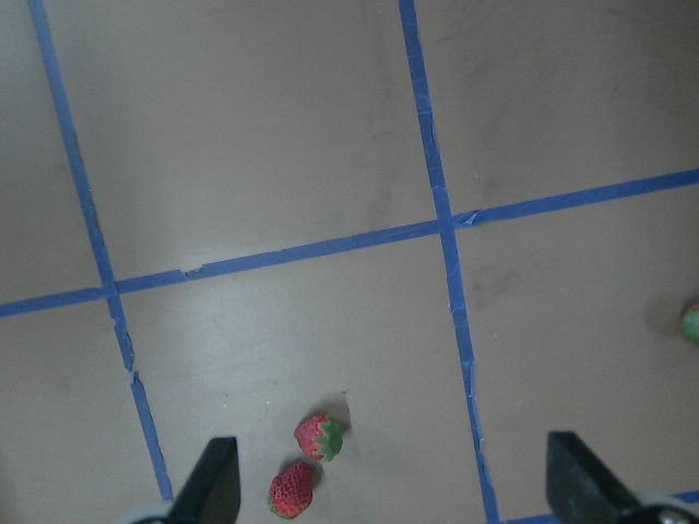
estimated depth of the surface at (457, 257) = 354 mm.
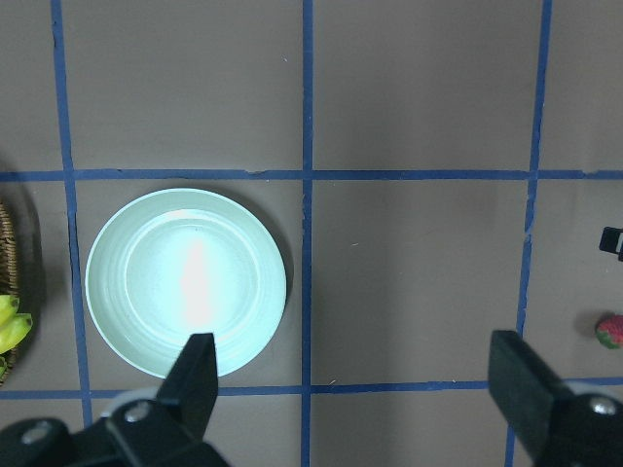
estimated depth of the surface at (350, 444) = 522 mm.
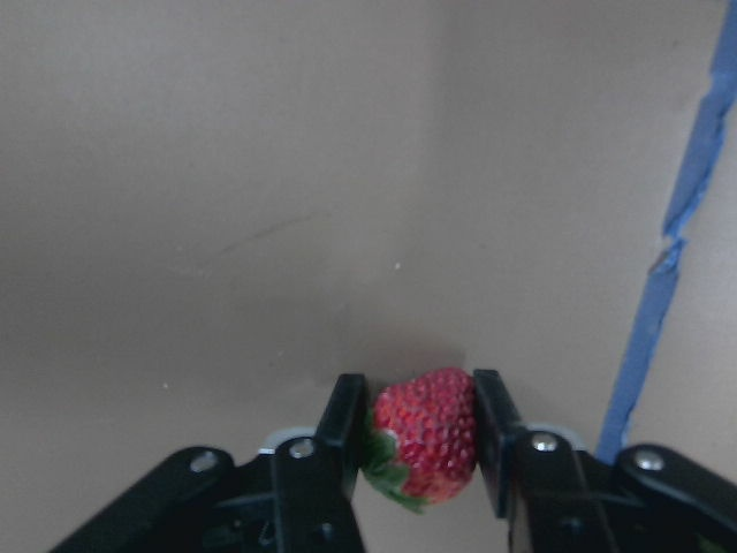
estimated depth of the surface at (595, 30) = 120 mm.
